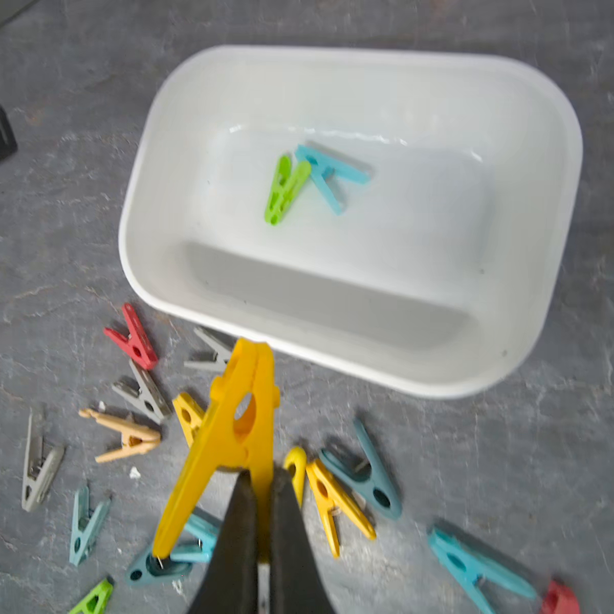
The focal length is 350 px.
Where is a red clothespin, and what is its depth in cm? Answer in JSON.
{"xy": [135, 344], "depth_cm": 28.5}
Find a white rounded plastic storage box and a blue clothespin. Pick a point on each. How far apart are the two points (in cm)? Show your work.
White rounded plastic storage box: at (404, 290), depth ≈ 23.3 cm
Blue clothespin: at (466, 564), depth ≈ 20.2 cm
Gap in the image plane ≈ 15.1 cm
Depth gap = 23.3 − 20.2 = 3.1 cm
Straight-line distance = √(gap in the image plane² + depth gap²) = √(15.1² + 3.1²) = 15.4 cm
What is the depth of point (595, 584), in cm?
19.0
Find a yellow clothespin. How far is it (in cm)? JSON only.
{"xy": [234, 442], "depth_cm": 8.3}
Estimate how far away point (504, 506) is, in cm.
20.7
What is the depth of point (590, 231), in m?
0.208
